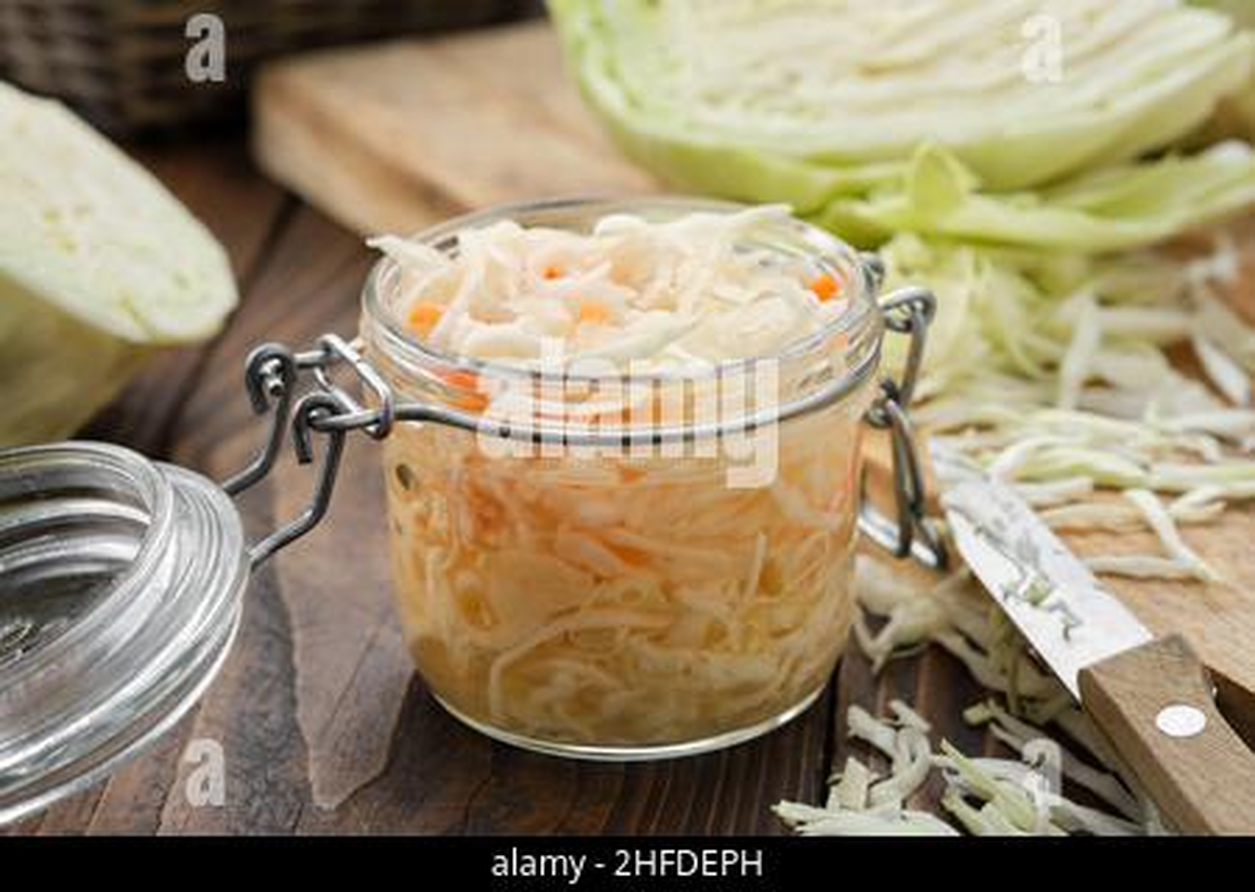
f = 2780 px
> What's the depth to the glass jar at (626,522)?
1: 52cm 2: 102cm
1: 52cm
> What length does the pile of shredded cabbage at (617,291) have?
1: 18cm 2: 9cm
2: 9cm
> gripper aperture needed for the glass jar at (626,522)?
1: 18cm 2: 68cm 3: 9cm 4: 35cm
3: 9cm
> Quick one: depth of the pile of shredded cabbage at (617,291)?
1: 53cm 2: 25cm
1: 53cm
